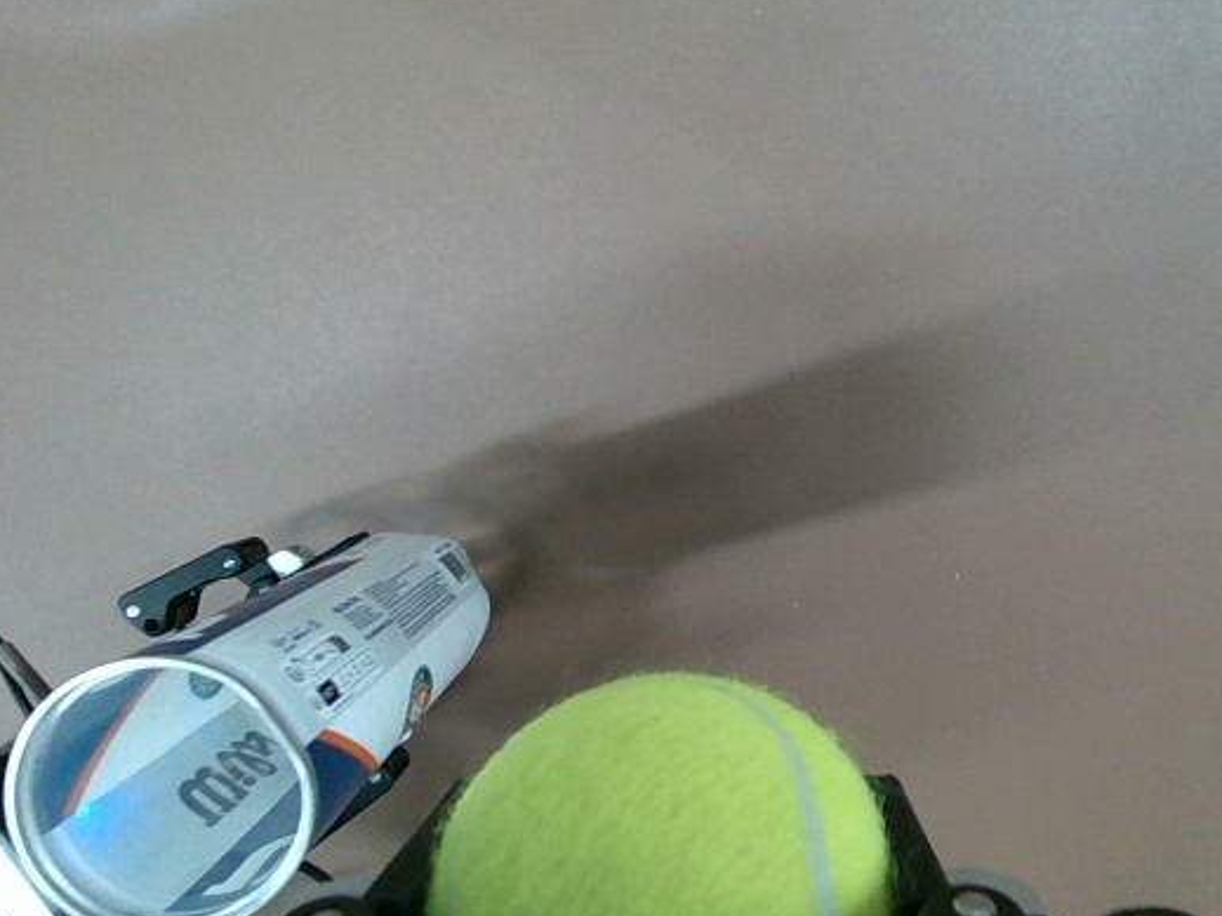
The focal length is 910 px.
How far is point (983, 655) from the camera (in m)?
0.493
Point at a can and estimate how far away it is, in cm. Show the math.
Location: (177, 775)
Opposite edges: (202, 621), (309, 847)
Span in the image = sqrt((309 - 202)^2 + (847 - 621)^2) = 250 px
Real span: about 8.3 cm
Distance from the camera = focal length * real span / span in the image = 910 * 8.3 / 250 = 30.2 cm
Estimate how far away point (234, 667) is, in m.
0.280
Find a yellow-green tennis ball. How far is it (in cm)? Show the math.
Location: (665, 865)
Opposite edges: (436, 857), (888, 857)
Span in the image = 888 - 436 = 452 px
Real span: about 6.1 cm
Distance from the camera = focal length * real span / span in the image = 910 * 6.1 / 452 = 12.3 cm
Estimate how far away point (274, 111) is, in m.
0.465
